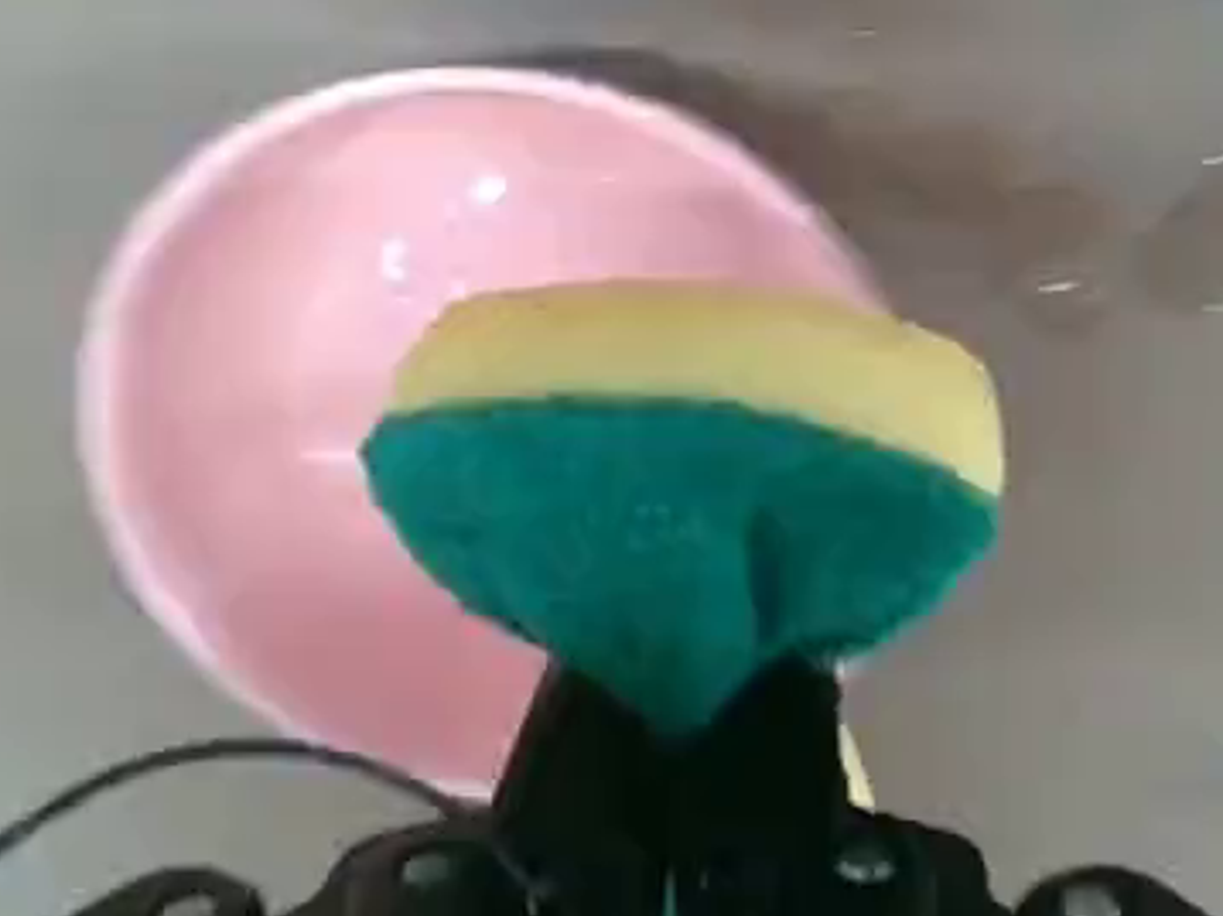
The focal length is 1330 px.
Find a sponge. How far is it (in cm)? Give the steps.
Position in the image: (688, 483)
Edges: (563, 661), (796, 298)
Apparent size = √((796 - 563)² + (661 - 298)²) = 431 px
Actual size ≈ 4.6 cm
Depth = focal length × actual size / apparent size = 1330 × 4.6 / 431 = 14.2 cm
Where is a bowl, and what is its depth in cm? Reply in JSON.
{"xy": [322, 391], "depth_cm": 24.8}
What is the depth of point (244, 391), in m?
0.239
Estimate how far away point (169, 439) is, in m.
0.230
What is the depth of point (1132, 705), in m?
0.296
